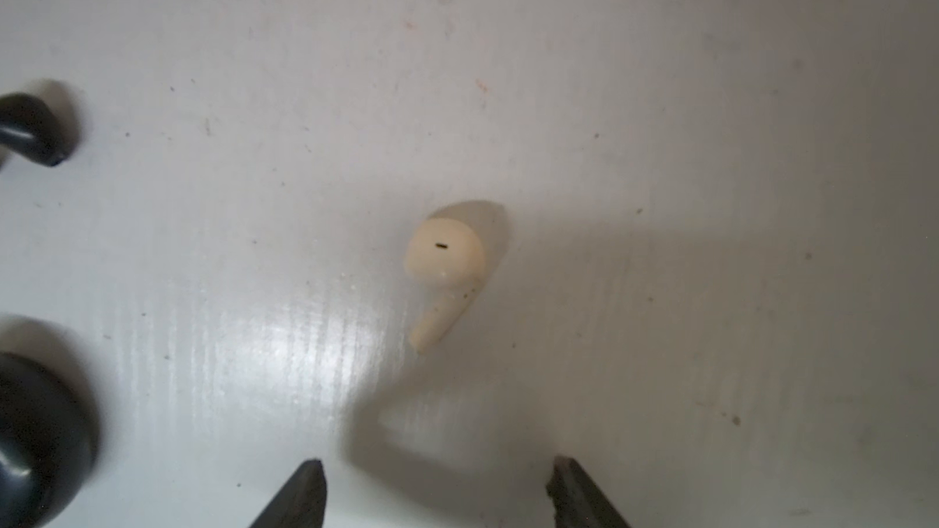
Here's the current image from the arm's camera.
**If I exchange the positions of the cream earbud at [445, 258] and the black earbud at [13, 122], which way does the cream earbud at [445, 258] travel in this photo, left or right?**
Left.

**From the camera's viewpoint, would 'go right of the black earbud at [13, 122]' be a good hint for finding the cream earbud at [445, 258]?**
Yes.

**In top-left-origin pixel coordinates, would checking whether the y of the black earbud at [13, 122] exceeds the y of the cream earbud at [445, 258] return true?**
No.

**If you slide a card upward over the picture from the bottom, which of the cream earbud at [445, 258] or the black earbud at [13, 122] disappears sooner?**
The cream earbud.

